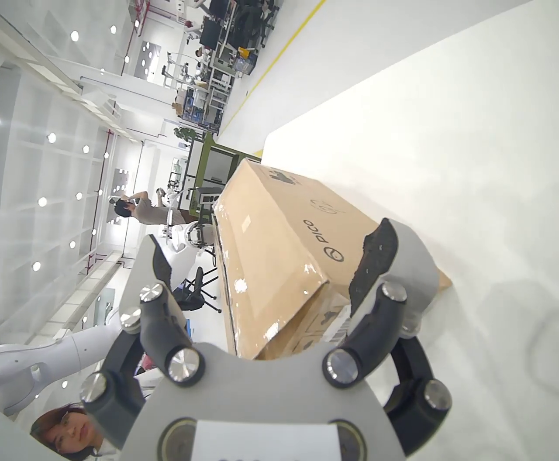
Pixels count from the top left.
the table at pixel (437, 153) → the point at (357, 345) length ... 26 cm.
Distance (the point at (485, 265), the point at (285, 45)) ... 348 cm.
more distant of the point at (285, 45) / the table at pixel (437, 153) ... The point at (285, 45).
the point at (268, 108) camera distance ... 287 cm.
the point at (50, 142)/the point at (425, 267) closer to camera ... The point at (425, 267).
camera-to-point at (357, 345) distance ... 6 cm.
spatial distance the point at (364, 355) to the point at (268, 108) ... 326 cm.
